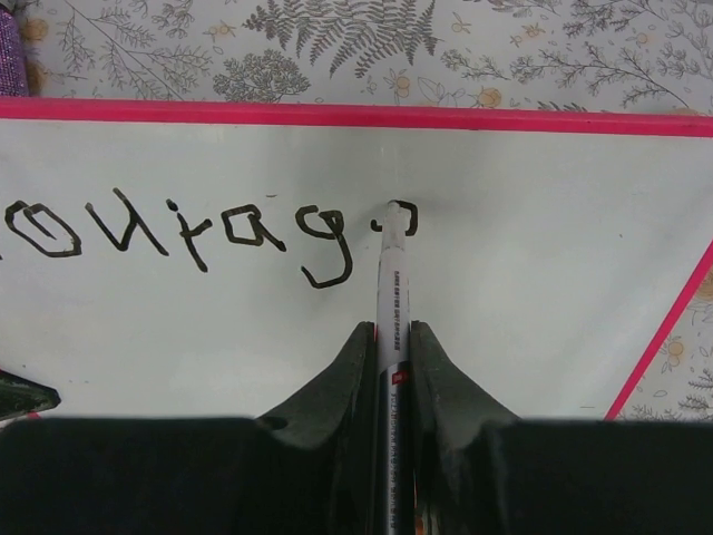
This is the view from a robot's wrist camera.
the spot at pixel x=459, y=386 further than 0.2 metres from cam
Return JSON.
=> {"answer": false}
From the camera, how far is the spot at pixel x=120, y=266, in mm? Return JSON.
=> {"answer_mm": 213}
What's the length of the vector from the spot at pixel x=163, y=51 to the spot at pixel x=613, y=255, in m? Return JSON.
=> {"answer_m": 0.370}
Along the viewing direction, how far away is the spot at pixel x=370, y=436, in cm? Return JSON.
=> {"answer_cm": 9.9}
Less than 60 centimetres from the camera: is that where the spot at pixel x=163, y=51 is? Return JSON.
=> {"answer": true}
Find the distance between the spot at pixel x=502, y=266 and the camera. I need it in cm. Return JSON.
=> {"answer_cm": 20.7}
